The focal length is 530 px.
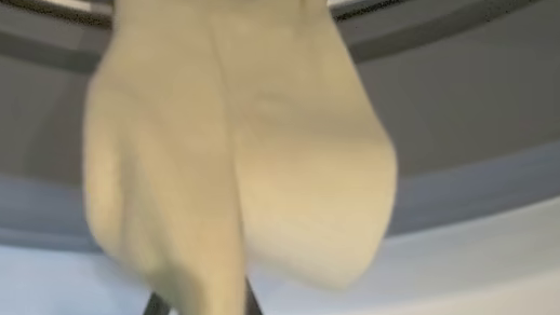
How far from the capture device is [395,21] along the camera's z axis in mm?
155

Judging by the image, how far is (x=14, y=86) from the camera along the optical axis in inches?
5.13

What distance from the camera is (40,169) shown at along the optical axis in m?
0.121

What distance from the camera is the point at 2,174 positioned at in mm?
116

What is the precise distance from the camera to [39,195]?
4.84 inches

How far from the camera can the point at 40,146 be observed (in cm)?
12.5

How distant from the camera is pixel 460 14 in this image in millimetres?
149
